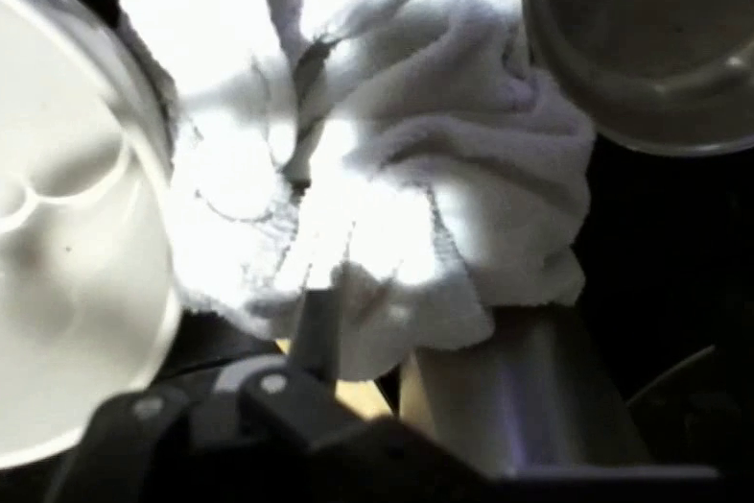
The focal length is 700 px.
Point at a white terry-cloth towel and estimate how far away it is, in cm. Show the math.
Location: (377, 180)
Endpoints: (174, 146), (537, 69)
Apparent span = sqrt((537 - 174)^2 + (146 - 69)^2) = 371 px
True span: about 10.2 cm
Depth = focal length * true span / apparent span = 700 * 10.2 / 371 = 19.2 cm
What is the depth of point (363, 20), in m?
0.184
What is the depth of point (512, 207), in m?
0.184
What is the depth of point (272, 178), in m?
0.178
